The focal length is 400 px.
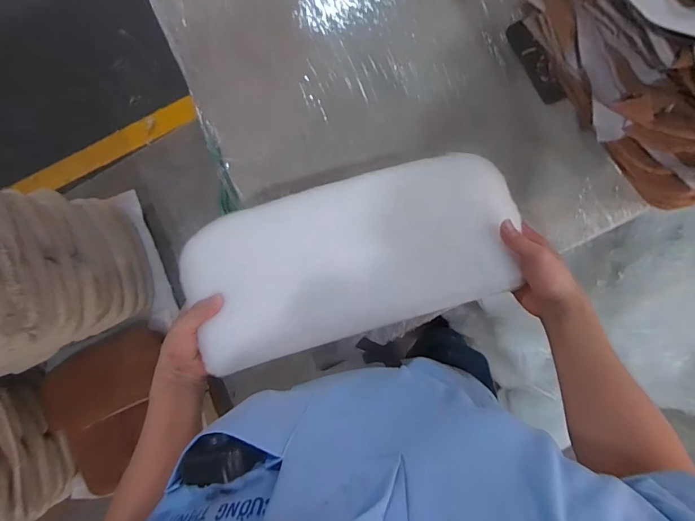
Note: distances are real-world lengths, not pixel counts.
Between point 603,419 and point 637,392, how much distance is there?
0.157ft

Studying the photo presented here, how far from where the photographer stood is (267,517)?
0.753 feet

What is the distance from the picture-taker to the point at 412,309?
548 millimetres

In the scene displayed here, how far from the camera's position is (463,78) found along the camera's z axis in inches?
29.05

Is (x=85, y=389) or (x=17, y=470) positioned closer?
(x=17, y=470)

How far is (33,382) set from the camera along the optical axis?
1384 mm

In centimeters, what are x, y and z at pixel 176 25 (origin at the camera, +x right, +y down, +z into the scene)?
(-35.1, -48.3, 82.2)

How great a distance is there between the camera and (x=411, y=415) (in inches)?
12.64

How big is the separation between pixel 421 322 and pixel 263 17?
67.8cm

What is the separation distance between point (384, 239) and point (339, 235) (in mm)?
61

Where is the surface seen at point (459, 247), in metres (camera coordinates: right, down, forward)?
(0.148, -0.017, 0.531)

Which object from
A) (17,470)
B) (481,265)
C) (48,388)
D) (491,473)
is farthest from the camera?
(48,388)

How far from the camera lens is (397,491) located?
0.242 meters

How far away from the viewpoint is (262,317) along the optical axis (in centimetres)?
53.7

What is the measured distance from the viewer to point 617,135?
58.1cm

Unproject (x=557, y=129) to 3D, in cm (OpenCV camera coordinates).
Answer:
(36.1, -22.6, 69.1)

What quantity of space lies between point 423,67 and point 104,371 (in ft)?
4.538

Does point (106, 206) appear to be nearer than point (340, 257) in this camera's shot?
No

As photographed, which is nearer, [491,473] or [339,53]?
[491,473]

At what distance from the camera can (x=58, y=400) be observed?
1.353 m

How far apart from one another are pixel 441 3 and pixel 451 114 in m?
0.215

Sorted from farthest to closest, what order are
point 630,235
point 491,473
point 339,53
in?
point 630,235
point 339,53
point 491,473

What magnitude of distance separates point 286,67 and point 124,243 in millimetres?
944
